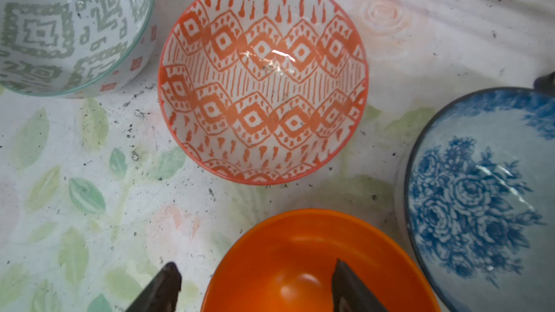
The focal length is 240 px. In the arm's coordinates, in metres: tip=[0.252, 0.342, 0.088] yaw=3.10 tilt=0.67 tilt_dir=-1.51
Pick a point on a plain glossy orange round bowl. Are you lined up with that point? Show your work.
Plain glossy orange round bowl: at (269, 289)
Spot straight below the gripper: (256, 254)
Gap right in the image ~ 0.006 m
Gap up in the image ~ -0.024 m
Image right, in the arm's axes = (cos(yaw), sin(yaw)) = (cos(3.10), sin(3.10)) = (-0.999, 0.042)
Image up, in the arm's axes = (-sin(yaw), cos(yaw)) = (-0.042, -0.999)
Move = gap right * image right + gap up * image up = 0.006 * (-0.999, 0.042) + (-0.024) * (-0.042, -0.999) = (-0.005, 0.024) m
Target = tip + move = (0.252, 0.342) + (-0.005, 0.024) = (0.247, 0.366) m
Distance to move = sqrt((-0.005)**2 + 0.024**2) = 0.025 m
Lined up (within 0.02 m)? 0.025 >= 0.02, so no
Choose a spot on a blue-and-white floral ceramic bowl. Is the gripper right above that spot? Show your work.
Blue-and-white floral ceramic bowl: at (503, 204)
Spot straight below the gripper: (256, 254)
Gap right in the image ~ 0.162 m
Gap up in the image ~ 0.023 m
Image right, in the arm's axes = (cos(yaw), sin(yaw)) = (cos(3.10), sin(3.10)) = (-0.999, 0.042)
Image up, in the arm's axes = (-sin(yaw), cos(yaw)) = (-0.042, -0.999)
Move = gap right * image right + gap up * image up = 0.162 * (-0.999, 0.042) + 0.023 * (-0.042, -0.999) = (-0.163, -0.016) m
Target = tip + move = (0.252, 0.342) + (-0.163, -0.016) = (0.089, 0.326) m
Distance to move = sqrt((-0.163)**2 + (-0.016)**2) = 0.164 m
Lined up (within 0.02 m)? 0.164 >= 0.02, so no
